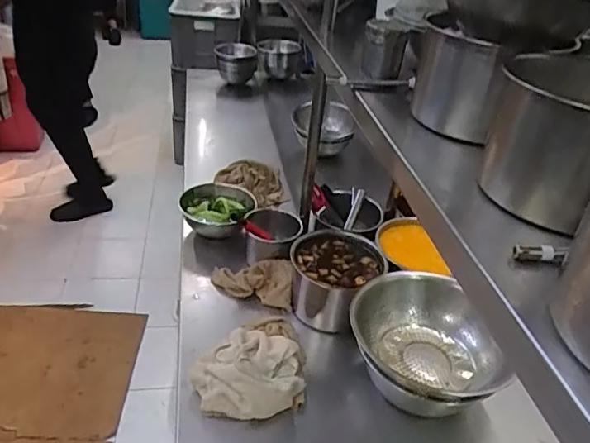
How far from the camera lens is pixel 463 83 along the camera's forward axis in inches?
21.32

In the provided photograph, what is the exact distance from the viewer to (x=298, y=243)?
3.311 ft

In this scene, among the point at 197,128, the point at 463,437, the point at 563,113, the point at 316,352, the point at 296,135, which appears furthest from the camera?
the point at 197,128

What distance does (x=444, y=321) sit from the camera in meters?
0.879

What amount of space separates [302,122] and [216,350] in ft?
2.755

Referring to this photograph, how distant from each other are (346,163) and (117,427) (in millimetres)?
1125

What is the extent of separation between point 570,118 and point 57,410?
183.3 cm

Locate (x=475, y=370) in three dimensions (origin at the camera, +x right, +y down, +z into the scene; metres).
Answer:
(0.282, 0.233, 0.815)

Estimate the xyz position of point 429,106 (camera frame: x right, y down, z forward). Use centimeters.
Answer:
(14.9, -12.8, 57.9)

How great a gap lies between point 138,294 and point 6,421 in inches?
25.73

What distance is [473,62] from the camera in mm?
525

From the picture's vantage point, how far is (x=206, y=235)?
3.742ft

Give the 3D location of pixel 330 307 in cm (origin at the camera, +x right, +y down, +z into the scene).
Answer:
(6.4, 15.8, 95.5)

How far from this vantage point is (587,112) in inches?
15.19

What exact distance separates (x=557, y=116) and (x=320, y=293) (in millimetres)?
604

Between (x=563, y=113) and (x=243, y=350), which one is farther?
(x=243, y=350)

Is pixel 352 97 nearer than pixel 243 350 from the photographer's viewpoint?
Yes

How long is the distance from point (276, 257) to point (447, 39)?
0.608m

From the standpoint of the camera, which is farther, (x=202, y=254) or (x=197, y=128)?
(x=197, y=128)

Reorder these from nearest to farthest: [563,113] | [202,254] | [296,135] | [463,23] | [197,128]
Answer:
[563,113] < [463,23] < [202,254] < [296,135] < [197,128]

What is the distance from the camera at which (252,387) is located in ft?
2.501

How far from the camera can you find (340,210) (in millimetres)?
1146

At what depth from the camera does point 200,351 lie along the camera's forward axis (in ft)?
2.956
